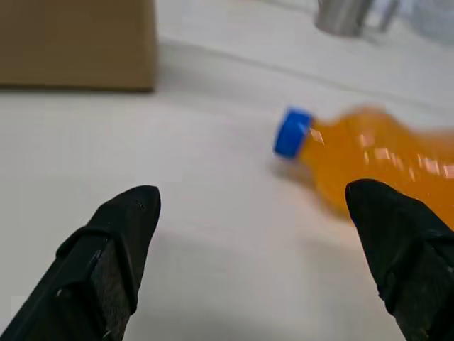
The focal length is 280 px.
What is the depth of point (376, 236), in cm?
8.3
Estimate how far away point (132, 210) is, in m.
0.08
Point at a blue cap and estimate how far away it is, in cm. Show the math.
Location: (292, 133)
Edges: (282, 156), (302, 109)
Size in the image = √((302 - 282)² + (156 - 109)²) = 51 px
Physical size ≈ 2.9 cm
Distance from the camera = focal length × physical size / size in the image = 280 × 2.9 / 51 = 15.9 cm
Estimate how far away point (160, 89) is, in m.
0.22
